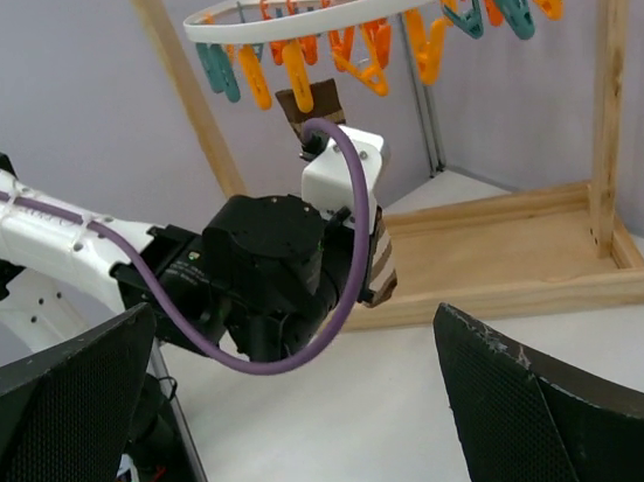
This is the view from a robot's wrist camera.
The camera is separated from the spot at (632,57) by 23.9 inches.
The spot at (139,135) lies at roughly 29.6 inches from the camera.
The segment joining the spot at (408,479) and the spot at (375,25) has a length of 18.3 inches.
From the camera's viewpoint, the closer of the spot at (375,25) and the spot at (408,479) is the spot at (375,25).
Taking depth into account, the spot at (632,57) and the spot at (317,396) are 24.1 inches apart.
From where the picture was taken, the spot at (62,390) is about 3.5 inches away.
From the camera's viewpoint, the farther of the spot at (329,263) and the spot at (317,396) is the spot at (317,396).
